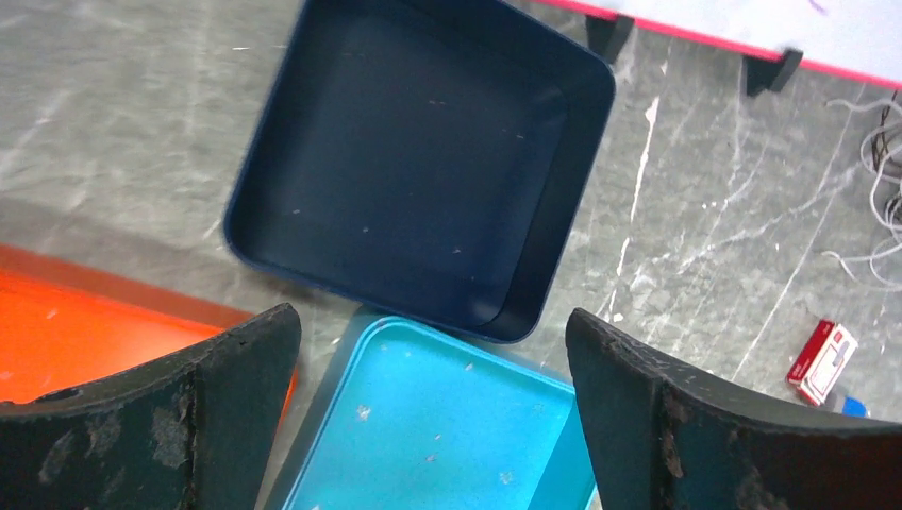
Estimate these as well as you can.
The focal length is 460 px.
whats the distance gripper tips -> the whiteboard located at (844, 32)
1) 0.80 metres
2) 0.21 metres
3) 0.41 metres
3)
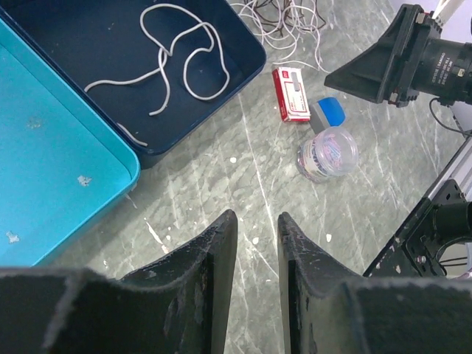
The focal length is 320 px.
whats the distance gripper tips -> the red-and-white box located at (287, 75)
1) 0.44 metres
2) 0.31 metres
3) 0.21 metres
2)
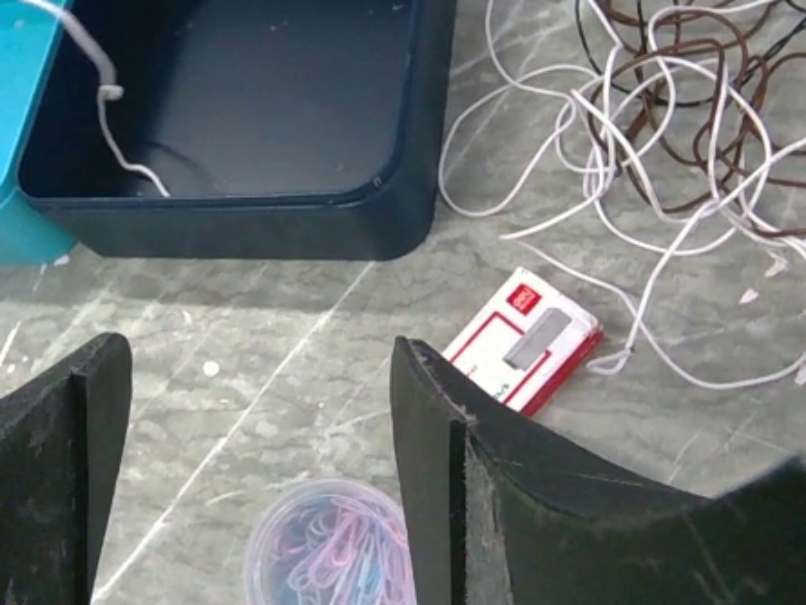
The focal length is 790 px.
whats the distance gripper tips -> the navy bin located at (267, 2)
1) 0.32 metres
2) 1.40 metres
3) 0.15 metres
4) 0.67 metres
1)
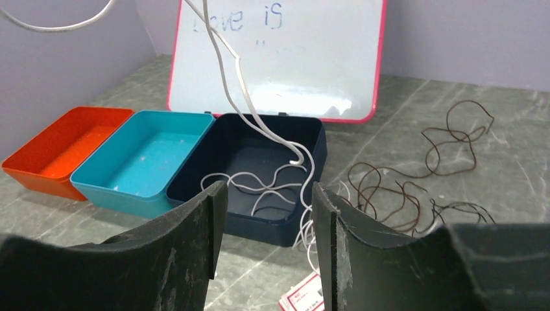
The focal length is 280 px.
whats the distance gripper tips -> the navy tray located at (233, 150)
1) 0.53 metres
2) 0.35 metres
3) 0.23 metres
2)
